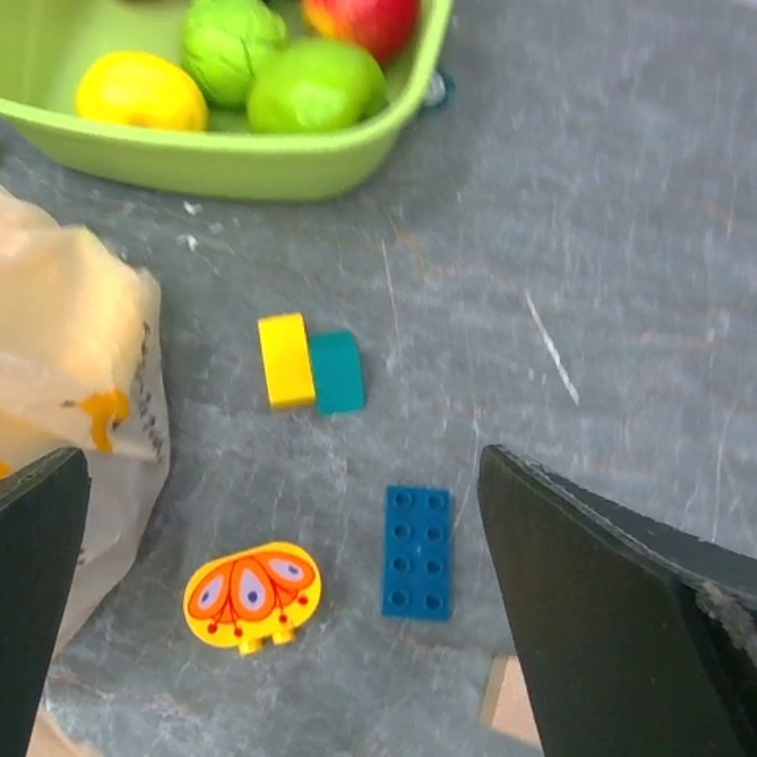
(1) To look directly at the green tub located at 29,43, should a person facing the camera head-on turn left or right?
Solution: right
(2) Laying a cloth over one half of the frame, right or left, which half leaves the part of the green tub located at 29,43 uncovered?
Solution: right
